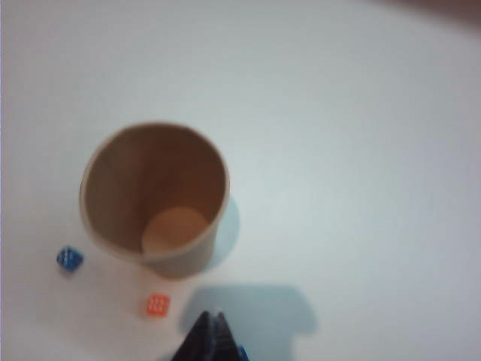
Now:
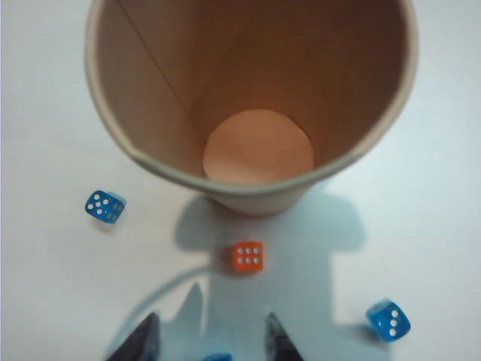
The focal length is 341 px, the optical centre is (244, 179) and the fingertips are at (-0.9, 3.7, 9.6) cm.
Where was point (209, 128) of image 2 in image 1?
[148, 219]
